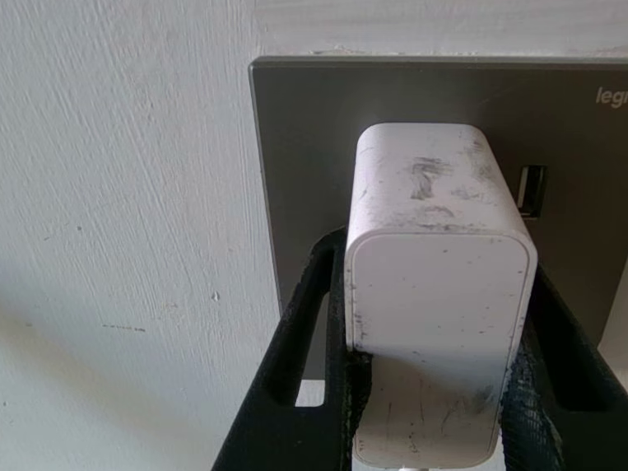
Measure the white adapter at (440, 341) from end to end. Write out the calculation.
Real size: about 7.3 cm
Endpoints: (440, 124), (440, 467)
Size in the image = 467 - 124 = 343 px
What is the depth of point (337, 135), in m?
0.118
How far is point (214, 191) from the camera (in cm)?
13.8
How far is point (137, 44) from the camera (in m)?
0.119
